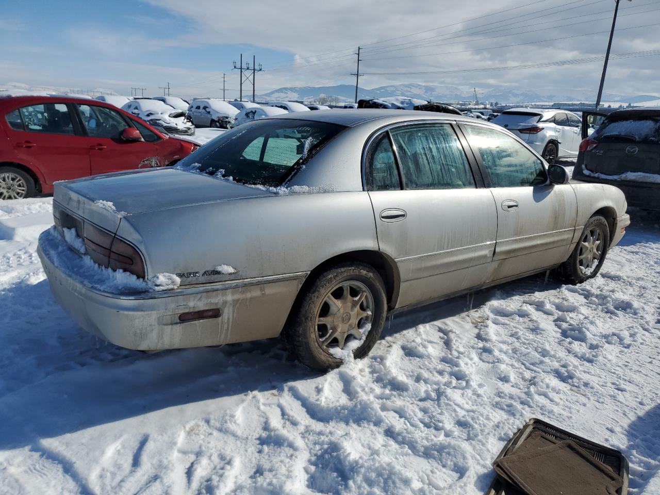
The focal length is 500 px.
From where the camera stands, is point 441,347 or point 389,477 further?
point 441,347

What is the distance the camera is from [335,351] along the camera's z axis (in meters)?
2.99

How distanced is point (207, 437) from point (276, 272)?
0.86 m

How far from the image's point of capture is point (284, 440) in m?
2.40

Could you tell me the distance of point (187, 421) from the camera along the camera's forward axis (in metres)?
2.52

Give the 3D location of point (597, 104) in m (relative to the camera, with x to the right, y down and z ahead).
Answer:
(16.89, -8.99, 31.66)

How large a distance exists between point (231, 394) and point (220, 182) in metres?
1.20

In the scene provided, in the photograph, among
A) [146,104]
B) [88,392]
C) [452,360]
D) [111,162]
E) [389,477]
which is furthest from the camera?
[146,104]

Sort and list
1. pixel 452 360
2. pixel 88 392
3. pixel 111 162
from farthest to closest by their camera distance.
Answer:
pixel 111 162 → pixel 452 360 → pixel 88 392

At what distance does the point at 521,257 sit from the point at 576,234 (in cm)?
87

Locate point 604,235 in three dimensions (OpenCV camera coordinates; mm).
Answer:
(2692, -119, 4934)

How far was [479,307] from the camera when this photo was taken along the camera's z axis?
4.12m

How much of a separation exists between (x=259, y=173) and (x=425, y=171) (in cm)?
111

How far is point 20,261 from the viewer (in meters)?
4.34

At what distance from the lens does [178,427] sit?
2465mm

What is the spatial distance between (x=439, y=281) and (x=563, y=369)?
0.94 m

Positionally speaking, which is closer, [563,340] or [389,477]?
[389,477]

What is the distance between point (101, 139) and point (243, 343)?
15.3 feet

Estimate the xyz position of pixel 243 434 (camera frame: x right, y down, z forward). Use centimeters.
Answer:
(-42, 91, 245)

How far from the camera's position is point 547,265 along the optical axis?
4.36m

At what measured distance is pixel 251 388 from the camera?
9.30 ft

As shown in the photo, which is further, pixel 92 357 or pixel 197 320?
pixel 92 357

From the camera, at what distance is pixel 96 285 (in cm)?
241
